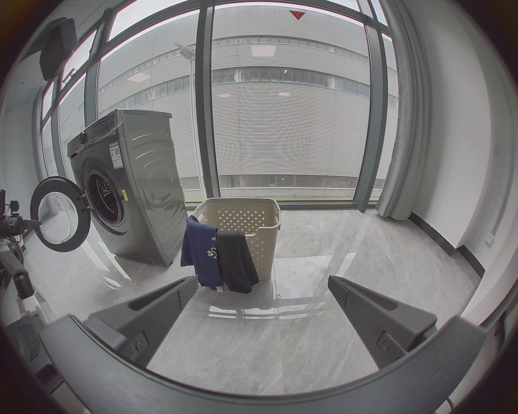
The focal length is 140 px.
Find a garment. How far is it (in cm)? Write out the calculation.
Location: (240, 276)
Edge pixels: (220, 267), (251, 257)
Apparent span = √((251 − 220)² + (267 − 257)²) = 33 px
Physical span ≈ 13.0 cm
Distance from the camera = focal length × physical span / apparent span = 140 × 13.0 / 33 = 55.2 cm
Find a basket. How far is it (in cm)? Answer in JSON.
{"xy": [256, 217], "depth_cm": 75.8}
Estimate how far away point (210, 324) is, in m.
0.46
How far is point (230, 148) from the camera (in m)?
1.14
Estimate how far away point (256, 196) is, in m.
1.36
